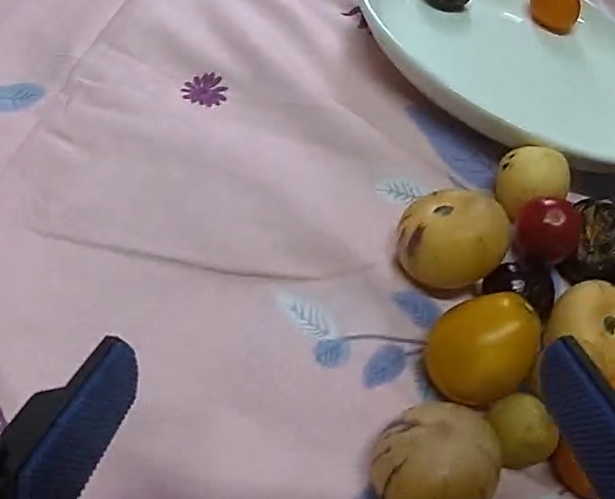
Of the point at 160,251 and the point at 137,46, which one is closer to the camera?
the point at 160,251

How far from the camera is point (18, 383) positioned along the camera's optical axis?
0.490 ft

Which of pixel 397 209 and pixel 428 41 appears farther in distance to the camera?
pixel 428 41

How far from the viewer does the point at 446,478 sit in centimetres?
13.0

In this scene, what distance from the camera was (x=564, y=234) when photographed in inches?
7.65

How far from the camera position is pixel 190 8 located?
0.29 metres

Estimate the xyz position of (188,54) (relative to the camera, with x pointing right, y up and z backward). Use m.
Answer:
(-0.070, 0.111, -0.268)

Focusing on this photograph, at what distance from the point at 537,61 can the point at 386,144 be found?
174 millimetres

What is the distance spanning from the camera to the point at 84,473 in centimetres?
8.5

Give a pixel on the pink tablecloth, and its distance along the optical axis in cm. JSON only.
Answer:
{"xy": [142, 137], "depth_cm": 22.7}

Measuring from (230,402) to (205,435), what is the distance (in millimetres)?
15

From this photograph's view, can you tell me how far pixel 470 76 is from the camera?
291mm

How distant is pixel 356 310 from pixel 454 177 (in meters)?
0.10

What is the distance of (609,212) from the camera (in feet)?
0.67

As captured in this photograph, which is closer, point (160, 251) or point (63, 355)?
point (63, 355)

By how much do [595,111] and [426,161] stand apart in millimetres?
161

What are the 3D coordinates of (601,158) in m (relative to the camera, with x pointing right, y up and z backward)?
(0.150, 0.044, -0.222)

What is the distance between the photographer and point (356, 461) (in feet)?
0.51
